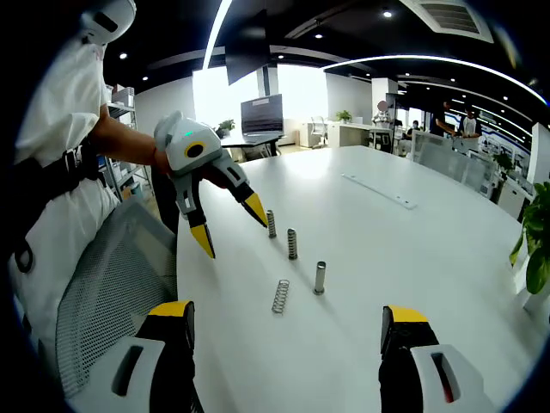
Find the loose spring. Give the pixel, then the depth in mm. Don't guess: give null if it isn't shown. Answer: (281,297), 250 millimetres
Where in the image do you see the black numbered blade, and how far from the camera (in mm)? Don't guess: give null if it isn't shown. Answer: null
